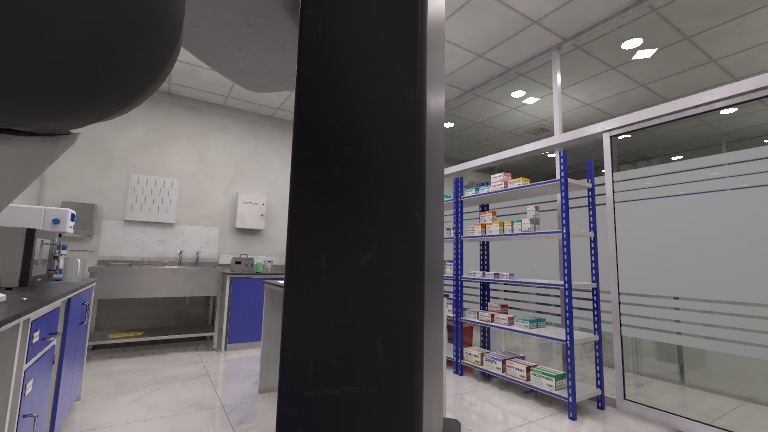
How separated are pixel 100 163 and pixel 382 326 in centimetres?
505.7

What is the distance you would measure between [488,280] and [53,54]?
3.255 meters

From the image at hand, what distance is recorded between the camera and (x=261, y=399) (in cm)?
264.5

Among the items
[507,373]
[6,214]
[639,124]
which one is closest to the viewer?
[6,214]

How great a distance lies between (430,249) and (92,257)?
4.942m

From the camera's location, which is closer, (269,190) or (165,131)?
(165,131)

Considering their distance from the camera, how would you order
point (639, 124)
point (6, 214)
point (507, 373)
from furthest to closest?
point (507, 373)
point (639, 124)
point (6, 214)

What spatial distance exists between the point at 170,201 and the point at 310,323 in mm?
4839

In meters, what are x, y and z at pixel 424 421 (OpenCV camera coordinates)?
(0.021, 0.109, 0.191)

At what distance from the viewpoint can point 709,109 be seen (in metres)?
2.308

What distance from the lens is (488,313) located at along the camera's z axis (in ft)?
10.358

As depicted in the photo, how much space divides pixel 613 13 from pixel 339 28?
11.751 feet

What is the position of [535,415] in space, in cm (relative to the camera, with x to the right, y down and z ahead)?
(104.0, 136.9, 248.7)

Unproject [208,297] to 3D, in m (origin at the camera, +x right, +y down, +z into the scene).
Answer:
(-2.191, 1.018, 4.526)

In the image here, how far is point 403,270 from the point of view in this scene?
0.193 metres

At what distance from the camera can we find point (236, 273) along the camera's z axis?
402.5 centimetres

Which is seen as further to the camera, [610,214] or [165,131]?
[165,131]

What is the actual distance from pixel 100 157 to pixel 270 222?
6.610 feet

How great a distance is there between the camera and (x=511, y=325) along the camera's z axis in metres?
3.003

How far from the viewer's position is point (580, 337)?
2.586m

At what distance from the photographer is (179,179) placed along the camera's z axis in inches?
176.08

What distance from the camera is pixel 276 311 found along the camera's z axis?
287.3 centimetres

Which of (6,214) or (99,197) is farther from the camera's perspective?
(99,197)
